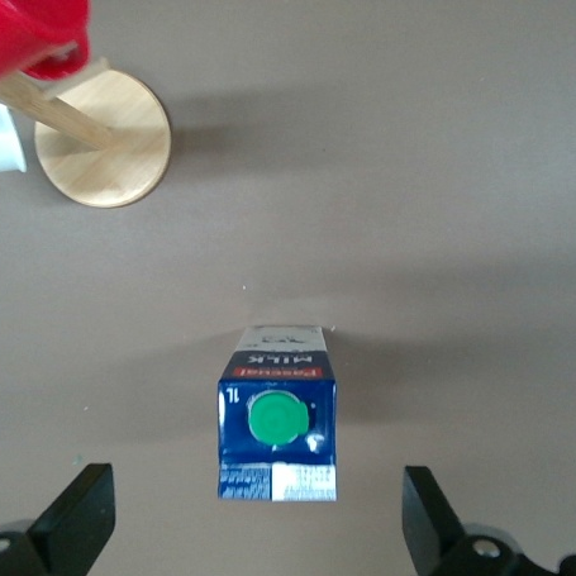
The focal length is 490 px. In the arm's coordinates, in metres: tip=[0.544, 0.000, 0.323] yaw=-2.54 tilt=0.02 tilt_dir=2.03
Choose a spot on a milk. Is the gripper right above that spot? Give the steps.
Milk: at (277, 428)
Going straight down, the gripper lands at: (273, 386)
Gap right in the picture ~ 0.003 m
Gap up in the picture ~ -0.023 m
Picture right, in the arm's axes = (cos(yaw), sin(yaw)) = (cos(-2.54), sin(-2.54)) = (-0.824, -0.566)
Picture up, in the arm's axes = (-sin(yaw), cos(yaw)) = (0.566, -0.824)
Move = gap right * picture right + gap up * picture up = 0.003 * (-0.824, -0.566) + (-0.023) * (0.566, -0.824) = (-0.015, 0.017) m
Goal = tip + move = (0.544, 0.000) + (-0.015, 0.017) = (0.529, 0.017) m
Length of the move = sqrt((-0.015)**2 + 0.017**2) = 0.023 m
Lined up (within 0.02 m)? 0.023 >= 0.02, so no
